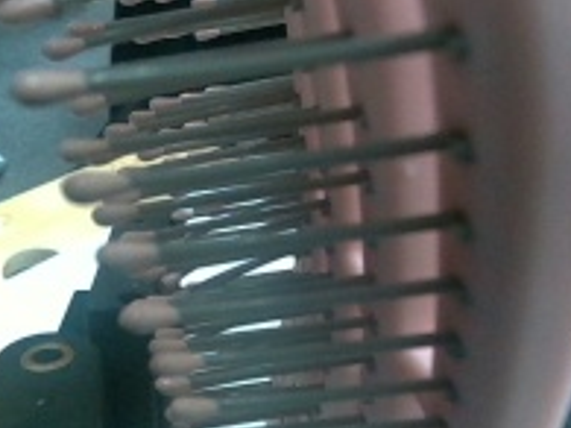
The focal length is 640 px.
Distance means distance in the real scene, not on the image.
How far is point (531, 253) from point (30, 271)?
16.21 inches

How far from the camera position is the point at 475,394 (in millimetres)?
58

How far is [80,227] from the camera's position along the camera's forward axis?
0.49 meters

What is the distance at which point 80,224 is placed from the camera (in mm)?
494

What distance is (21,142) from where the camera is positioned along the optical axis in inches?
65.16

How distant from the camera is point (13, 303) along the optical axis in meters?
0.38

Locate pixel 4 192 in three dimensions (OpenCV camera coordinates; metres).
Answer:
(-0.676, -0.053, 1.459)

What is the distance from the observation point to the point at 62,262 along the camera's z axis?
42.8 centimetres

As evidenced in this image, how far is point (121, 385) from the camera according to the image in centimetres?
8.0

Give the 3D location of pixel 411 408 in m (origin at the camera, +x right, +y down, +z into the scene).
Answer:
(0.012, 0.019, 0.063)

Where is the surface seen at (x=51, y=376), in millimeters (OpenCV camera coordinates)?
(-27, 18, 69)

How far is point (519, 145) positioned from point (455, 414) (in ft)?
0.09

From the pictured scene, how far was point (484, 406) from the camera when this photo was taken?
0.193 ft

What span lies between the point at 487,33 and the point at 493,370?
2.9 centimetres

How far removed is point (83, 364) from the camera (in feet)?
0.23
